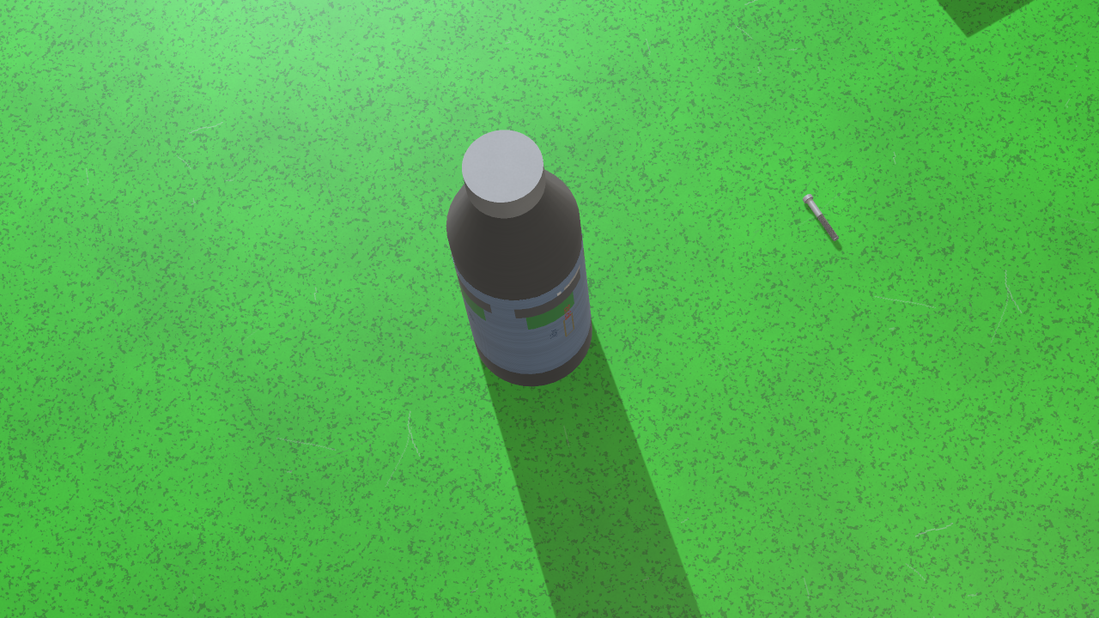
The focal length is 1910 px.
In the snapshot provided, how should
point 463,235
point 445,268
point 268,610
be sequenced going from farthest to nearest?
point 445,268
point 268,610
point 463,235

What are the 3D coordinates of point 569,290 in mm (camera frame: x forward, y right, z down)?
(762, 8, -7)

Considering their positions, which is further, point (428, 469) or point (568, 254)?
point (428, 469)

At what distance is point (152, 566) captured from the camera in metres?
0.810

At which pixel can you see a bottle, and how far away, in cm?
[519, 262], 72.6 cm

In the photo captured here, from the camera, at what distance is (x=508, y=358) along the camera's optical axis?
2.642ft

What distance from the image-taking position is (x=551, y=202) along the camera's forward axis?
28.38 inches

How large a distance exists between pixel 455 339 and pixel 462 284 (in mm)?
84

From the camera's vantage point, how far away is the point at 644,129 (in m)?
0.879

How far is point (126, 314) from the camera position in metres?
0.859

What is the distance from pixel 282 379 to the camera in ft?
2.759

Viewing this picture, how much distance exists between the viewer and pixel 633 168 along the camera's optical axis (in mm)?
872

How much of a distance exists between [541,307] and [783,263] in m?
0.141

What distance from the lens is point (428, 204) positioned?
34.29 inches

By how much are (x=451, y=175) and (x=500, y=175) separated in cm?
18.0

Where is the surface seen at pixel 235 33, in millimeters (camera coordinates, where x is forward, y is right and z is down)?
(914, -150, -132)

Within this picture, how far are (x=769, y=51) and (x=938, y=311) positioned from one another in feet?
0.492

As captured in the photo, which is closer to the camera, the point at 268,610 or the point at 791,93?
the point at 268,610
